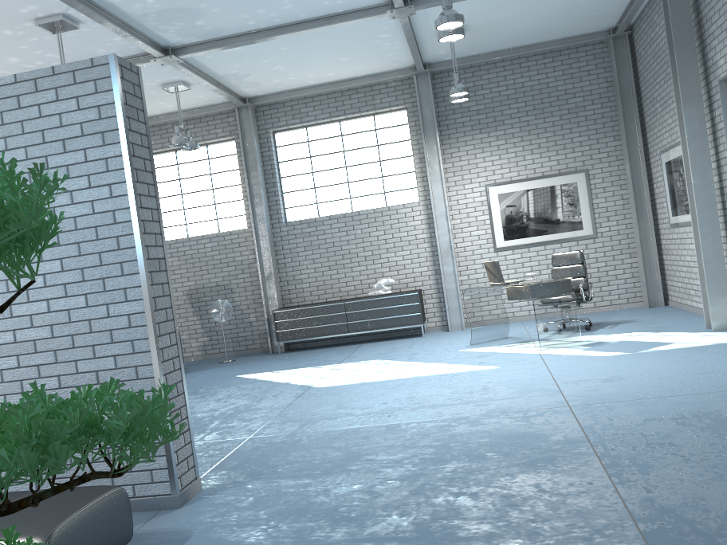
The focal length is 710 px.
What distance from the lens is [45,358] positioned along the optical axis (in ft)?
12.9

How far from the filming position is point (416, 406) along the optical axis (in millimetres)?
5618

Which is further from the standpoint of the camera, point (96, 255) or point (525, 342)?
point (525, 342)

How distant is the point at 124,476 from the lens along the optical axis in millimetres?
3883

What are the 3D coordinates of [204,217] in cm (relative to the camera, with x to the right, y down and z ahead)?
(-263, -92, 1163)

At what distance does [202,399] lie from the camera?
7.44 metres

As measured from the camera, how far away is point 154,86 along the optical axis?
31.7ft

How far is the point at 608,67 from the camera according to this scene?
33.9 feet

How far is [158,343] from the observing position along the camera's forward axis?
386 centimetres

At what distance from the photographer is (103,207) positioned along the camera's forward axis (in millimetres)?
3850

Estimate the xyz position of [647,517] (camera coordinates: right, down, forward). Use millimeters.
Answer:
(1153, 995, 2889)

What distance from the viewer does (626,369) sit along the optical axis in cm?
597

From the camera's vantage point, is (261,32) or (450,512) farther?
(261,32)

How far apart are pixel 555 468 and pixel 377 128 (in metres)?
8.16

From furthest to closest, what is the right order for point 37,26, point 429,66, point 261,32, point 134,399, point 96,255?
point 429,66, point 261,32, point 37,26, point 96,255, point 134,399

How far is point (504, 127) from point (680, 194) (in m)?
2.84

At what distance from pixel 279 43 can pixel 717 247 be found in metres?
5.46

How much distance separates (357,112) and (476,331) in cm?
415

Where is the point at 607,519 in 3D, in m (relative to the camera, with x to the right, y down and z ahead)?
(1.00, 1.02, 2.92)

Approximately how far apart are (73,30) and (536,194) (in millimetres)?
6598

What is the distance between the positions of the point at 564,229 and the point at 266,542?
27.2ft

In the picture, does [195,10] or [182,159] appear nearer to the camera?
[195,10]

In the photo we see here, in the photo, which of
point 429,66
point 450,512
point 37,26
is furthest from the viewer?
point 429,66
